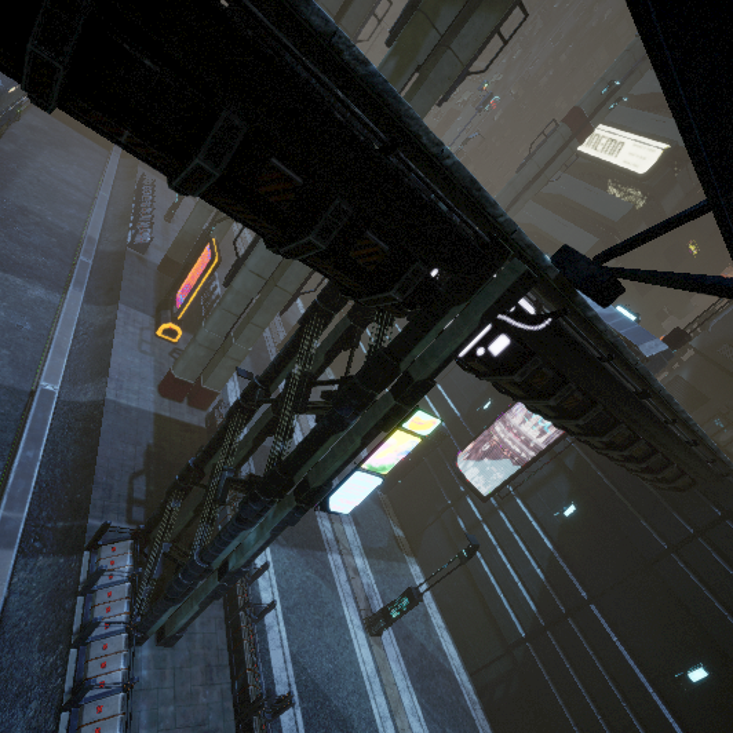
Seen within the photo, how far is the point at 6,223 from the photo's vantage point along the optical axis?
20.7 meters

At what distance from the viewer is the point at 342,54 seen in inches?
125

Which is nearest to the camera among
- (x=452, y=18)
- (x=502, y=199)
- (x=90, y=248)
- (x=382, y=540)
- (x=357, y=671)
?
(x=452, y=18)

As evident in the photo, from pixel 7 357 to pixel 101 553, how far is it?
8.97 m

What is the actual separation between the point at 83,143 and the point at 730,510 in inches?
1807

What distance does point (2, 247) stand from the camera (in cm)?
1927

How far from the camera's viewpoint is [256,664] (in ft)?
35.3

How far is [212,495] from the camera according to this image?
9.47 meters

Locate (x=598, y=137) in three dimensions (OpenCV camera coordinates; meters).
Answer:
(18.17, -18.01, 36.58)

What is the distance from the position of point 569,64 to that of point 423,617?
6266 cm

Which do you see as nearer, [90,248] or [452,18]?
[452,18]

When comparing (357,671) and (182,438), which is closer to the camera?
(357,671)

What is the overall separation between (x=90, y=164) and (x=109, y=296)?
1881 cm

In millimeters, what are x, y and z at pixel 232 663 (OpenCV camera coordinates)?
(-3627, 7984, 11373)

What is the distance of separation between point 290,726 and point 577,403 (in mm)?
11087

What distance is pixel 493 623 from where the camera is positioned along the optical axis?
1767cm

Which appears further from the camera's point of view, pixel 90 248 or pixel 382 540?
pixel 90 248

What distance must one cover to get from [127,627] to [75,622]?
1.38 meters

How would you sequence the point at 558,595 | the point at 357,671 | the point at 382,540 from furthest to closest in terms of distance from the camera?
the point at 382,540
the point at 558,595
the point at 357,671

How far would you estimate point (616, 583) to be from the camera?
1557 cm

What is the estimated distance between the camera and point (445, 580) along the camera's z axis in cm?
1977

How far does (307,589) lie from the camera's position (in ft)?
50.0

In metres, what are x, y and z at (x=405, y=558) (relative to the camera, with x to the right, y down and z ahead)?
(1.79, 9.10, 20.62)
